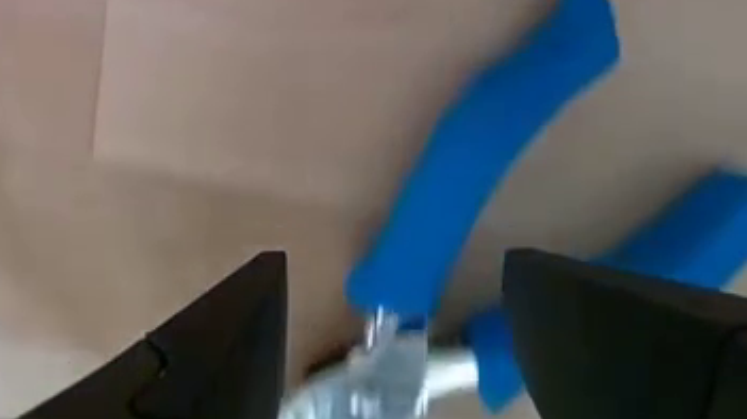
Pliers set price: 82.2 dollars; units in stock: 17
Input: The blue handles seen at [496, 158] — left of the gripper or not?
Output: no
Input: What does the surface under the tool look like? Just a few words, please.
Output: A plain, light brown surface
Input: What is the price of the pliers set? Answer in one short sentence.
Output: The pliers set costs 82.2 dollars.
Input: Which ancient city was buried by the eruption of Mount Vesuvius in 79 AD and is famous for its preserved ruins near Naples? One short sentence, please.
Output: The ancient city was Pompeii.
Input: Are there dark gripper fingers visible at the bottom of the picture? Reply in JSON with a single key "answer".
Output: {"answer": "yes"}
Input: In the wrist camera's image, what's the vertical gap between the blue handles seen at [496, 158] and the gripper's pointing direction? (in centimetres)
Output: up by 0.9 centimetres
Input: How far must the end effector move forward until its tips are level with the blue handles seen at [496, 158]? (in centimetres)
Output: around 3.4 centimetres
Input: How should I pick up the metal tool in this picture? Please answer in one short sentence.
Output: Hold it by its coloured grips and keep your fingers clear of the metal end.
